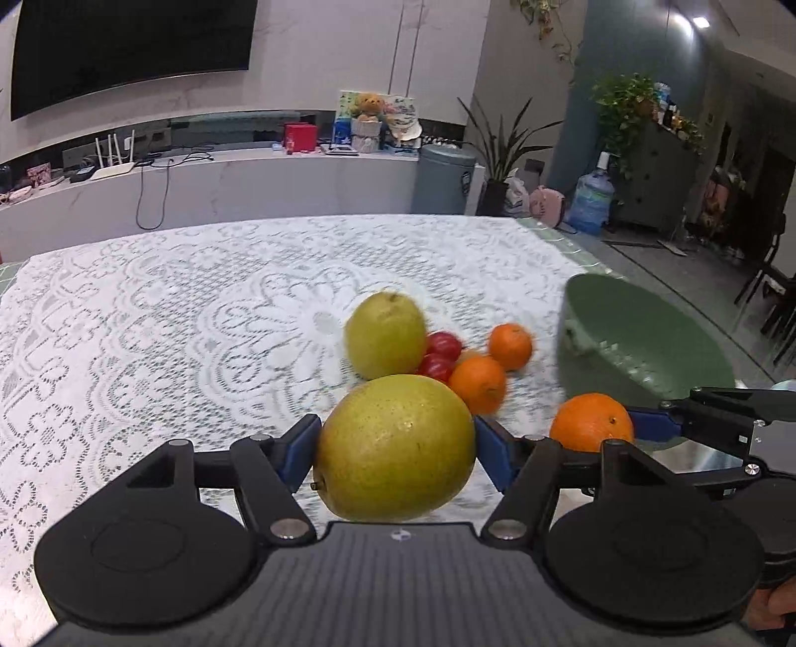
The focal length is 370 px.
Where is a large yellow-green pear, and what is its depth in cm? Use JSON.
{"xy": [395, 448], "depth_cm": 11.8}
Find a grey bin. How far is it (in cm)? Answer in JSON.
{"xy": [442, 179], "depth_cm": 148.4}
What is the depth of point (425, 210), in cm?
159.9
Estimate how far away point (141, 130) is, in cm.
117.3
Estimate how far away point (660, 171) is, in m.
2.24
